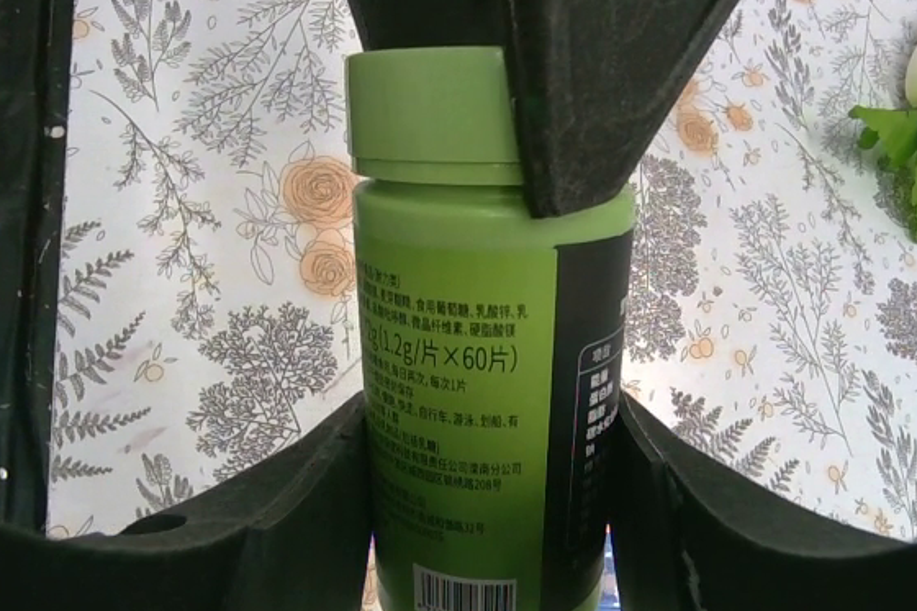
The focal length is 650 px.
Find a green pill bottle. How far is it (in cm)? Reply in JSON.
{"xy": [493, 305], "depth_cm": 9.6}
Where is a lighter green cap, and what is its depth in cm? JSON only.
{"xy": [428, 108], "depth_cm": 8.8}
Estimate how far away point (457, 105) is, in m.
0.09
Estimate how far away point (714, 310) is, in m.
0.38
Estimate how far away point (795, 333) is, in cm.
39.3
